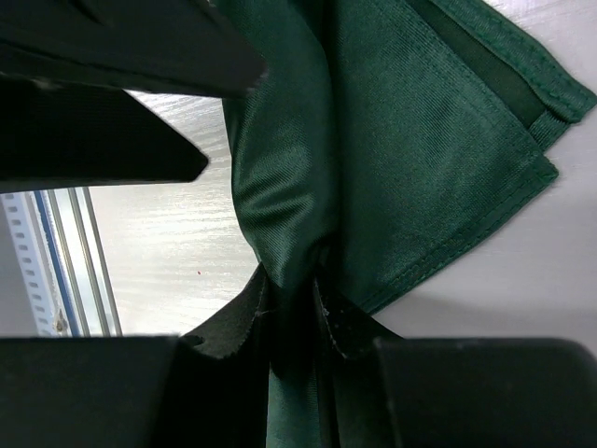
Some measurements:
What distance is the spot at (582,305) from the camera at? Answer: 4.1 in
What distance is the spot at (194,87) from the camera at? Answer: 3.2 in
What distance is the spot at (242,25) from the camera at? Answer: 4.3 in
